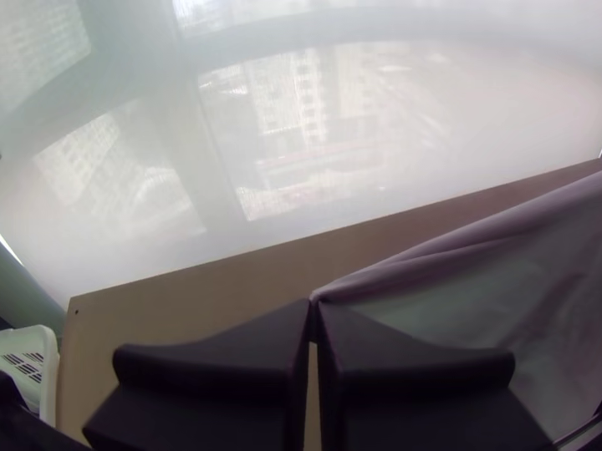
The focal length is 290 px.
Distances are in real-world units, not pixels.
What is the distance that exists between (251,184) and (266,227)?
96mm

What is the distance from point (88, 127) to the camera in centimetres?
36.2

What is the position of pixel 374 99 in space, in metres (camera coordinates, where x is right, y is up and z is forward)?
(0.120, 0.211, 0.439)

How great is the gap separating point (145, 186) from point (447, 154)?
1.890ft

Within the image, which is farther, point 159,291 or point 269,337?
point 159,291

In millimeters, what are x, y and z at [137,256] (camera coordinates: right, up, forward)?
(-352, -65, 547)

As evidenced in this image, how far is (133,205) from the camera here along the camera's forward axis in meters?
0.47

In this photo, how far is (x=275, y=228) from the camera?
555mm

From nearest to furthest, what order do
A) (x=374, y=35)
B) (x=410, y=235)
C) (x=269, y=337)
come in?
(x=269, y=337)
(x=410, y=235)
(x=374, y=35)

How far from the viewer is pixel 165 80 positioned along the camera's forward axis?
1.179 feet

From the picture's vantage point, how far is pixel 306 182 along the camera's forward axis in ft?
1.67

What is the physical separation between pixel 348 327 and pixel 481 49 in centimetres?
59.3

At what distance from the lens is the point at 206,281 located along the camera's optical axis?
28.3cm

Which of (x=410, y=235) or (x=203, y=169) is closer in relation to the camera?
(x=410, y=235)

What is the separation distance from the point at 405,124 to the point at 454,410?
508mm

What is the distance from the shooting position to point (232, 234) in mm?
547

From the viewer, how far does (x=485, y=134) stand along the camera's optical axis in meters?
0.49

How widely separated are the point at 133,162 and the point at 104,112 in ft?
0.34

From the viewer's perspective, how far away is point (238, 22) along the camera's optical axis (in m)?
0.33

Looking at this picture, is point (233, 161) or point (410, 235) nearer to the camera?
point (410, 235)

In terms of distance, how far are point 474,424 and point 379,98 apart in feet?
1.60

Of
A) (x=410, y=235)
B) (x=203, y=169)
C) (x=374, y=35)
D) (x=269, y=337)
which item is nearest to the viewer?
(x=269, y=337)

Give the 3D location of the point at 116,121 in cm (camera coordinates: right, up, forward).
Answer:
(-29.9, 16.9, 37.5)
